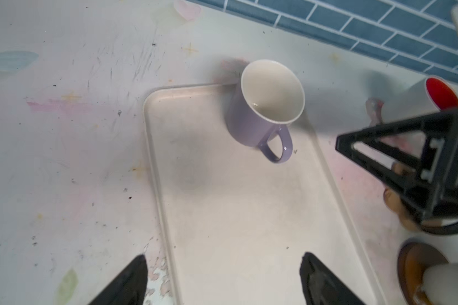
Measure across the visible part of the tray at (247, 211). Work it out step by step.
Real size ≈ 27.3 cm
Opposite edges: (159, 217), (334, 184)
Size in the image = √((334 − 159)² + (217 − 184)²) = 178 px
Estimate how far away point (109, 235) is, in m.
0.219
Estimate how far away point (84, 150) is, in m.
0.243
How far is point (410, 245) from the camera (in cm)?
30.5
